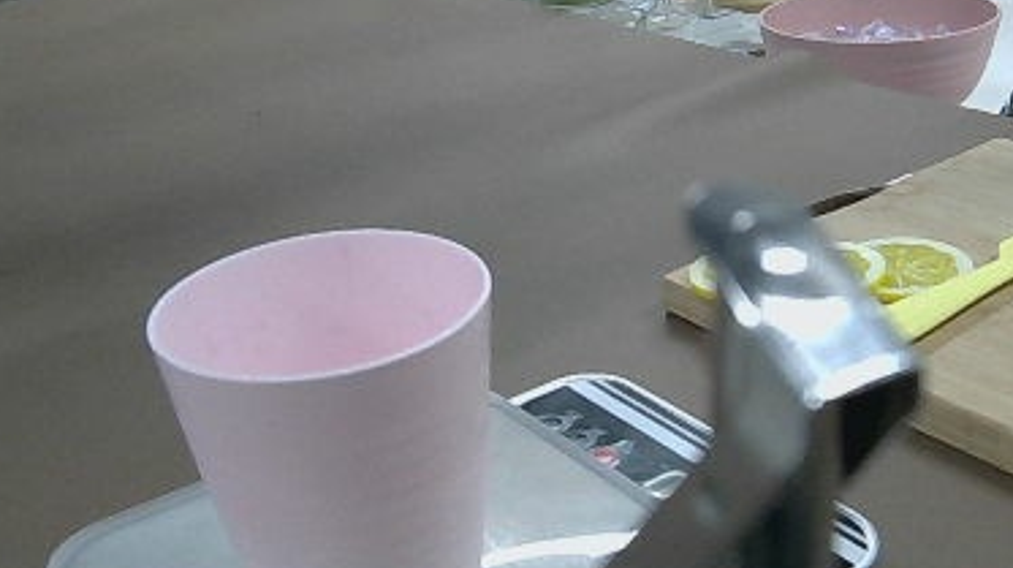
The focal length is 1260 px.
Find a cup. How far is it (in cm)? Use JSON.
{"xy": [365, 324], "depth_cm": 32.5}
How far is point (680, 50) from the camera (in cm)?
94.5
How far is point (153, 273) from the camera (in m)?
0.62
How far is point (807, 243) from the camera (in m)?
0.14
